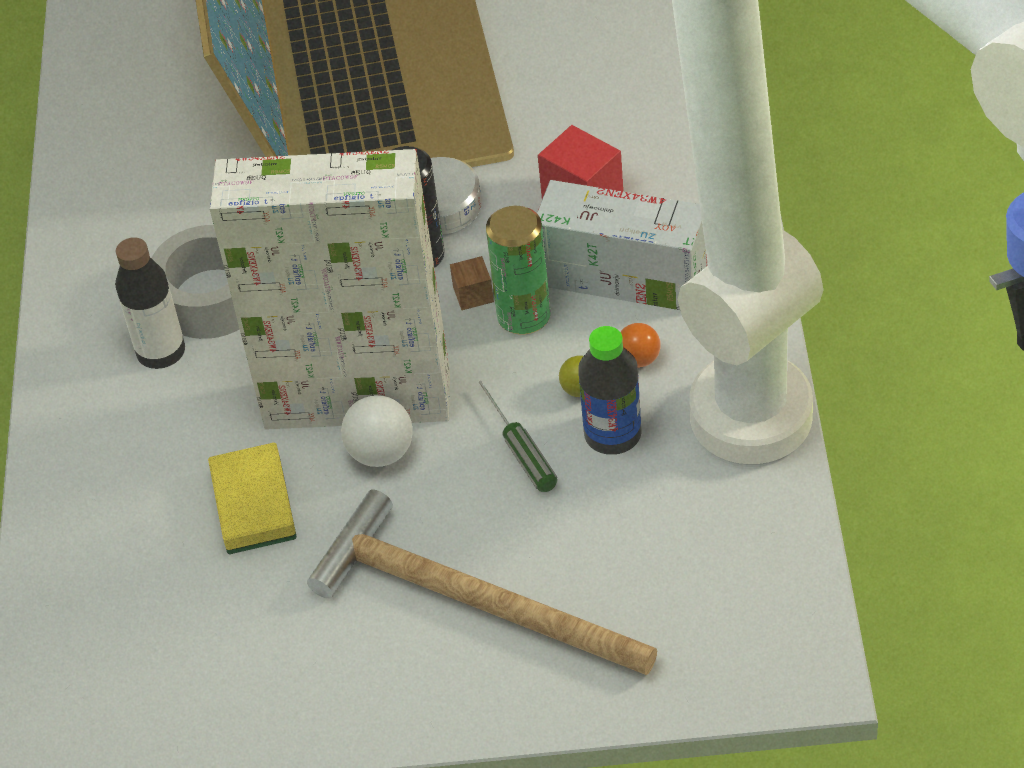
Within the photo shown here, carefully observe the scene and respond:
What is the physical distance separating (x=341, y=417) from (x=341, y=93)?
1.479ft

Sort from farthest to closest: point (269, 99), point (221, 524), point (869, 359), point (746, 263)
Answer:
point (869, 359) > point (269, 99) > point (221, 524) > point (746, 263)

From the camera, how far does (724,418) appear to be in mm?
2243

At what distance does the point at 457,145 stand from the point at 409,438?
41.0 centimetres

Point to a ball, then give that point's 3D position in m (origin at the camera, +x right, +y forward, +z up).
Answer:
[641,342], at (0.123, 2.305, 0.039)

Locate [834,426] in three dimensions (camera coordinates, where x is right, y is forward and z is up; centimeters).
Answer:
(41.1, 309.1, -5.4)

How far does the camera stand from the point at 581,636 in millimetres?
2115

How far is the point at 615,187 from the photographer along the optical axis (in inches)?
96.39

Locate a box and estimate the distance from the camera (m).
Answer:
(332, 283), 2.162 m

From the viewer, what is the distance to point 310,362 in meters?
2.246

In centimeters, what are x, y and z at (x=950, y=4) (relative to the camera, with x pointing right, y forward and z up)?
(30.3, 167.9, 26.3)

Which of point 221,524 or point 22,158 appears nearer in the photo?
point 221,524

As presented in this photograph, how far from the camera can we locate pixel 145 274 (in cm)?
229.7

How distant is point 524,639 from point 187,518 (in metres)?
0.349

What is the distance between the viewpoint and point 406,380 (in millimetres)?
2265

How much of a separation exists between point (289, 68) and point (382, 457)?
1.890 feet

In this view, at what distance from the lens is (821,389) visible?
313.2 centimetres

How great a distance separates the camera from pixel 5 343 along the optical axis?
329.5 centimetres

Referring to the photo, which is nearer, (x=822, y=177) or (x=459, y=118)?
(x=459, y=118)
